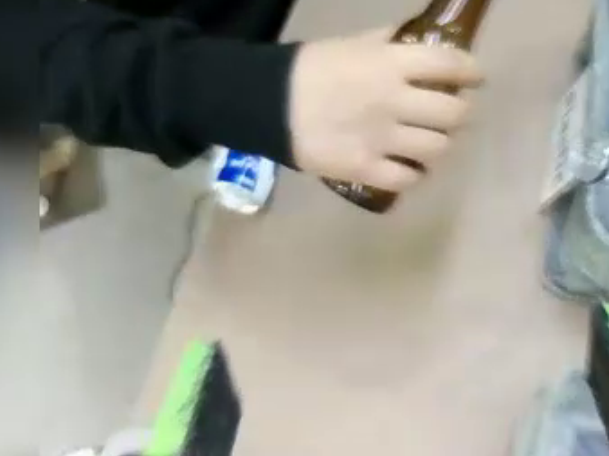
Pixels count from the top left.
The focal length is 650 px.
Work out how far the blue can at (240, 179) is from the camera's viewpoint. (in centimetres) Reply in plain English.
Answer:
The camera sees the blue can at (240, 179) at a depth of 57.1 centimetres.
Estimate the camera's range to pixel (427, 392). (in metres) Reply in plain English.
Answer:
Pixel (427, 392) is at a depth of 0.507 metres.
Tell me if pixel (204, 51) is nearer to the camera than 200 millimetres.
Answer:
no
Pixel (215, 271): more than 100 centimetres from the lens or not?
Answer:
no
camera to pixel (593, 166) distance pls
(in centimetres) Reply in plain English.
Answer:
In this image, the depth of pixel (593, 166) is roughly 40.2 centimetres.
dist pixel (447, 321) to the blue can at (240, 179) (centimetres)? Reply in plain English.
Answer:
Measured point to point, pixel (447, 321) and the blue can at (240, 179) are 21.5 centimetres apart.
